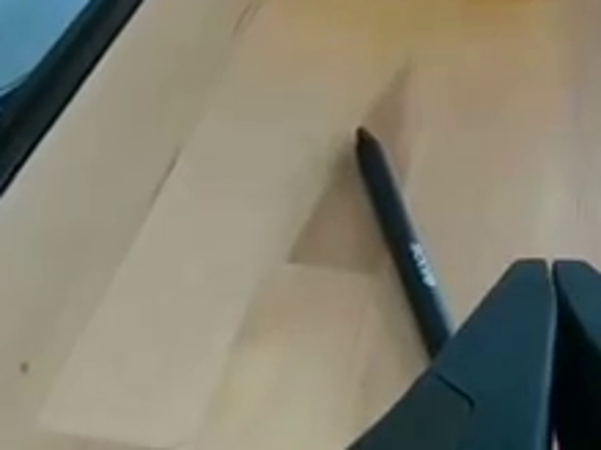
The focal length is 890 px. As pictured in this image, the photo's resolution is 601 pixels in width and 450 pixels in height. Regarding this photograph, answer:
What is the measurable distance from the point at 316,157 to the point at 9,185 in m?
0.105

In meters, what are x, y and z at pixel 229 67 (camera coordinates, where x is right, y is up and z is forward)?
(-0.028, 0.064, 0.370)

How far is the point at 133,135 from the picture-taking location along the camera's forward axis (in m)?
0.344

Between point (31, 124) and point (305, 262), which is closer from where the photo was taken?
point (305, 262)

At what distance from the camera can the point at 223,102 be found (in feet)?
1.164

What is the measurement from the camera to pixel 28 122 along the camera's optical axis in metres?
0.351

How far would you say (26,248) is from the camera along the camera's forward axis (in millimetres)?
309

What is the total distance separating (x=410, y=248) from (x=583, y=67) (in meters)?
0.133

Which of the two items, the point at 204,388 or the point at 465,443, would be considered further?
the point at 204,388

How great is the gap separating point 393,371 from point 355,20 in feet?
0.596

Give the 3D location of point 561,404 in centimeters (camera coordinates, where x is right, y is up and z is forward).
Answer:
(2.6, -1.8, 8.7)

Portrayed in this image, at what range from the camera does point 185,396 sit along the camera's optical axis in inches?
10.48

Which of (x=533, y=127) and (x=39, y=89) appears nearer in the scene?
(x=533, y=127)

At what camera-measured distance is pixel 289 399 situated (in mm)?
263

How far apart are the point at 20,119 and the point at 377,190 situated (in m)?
0.137

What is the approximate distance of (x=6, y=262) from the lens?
0.306 metres

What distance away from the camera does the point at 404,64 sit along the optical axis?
367 millimetres

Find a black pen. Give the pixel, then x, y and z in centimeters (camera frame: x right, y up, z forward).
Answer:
(402, 259), at (3.3, -1.1, 28.8)
